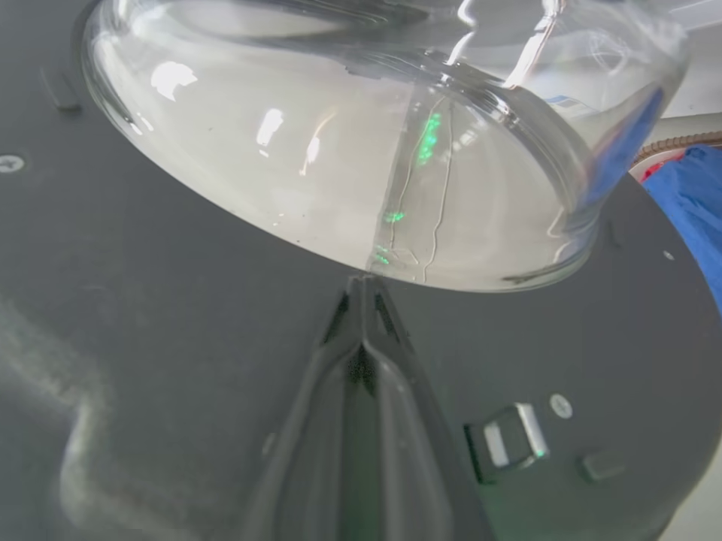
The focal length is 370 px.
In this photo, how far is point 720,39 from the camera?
0.300 metres

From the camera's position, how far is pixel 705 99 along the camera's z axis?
391mm

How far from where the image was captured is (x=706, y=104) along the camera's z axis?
1.298 ft

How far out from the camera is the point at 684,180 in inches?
14.06
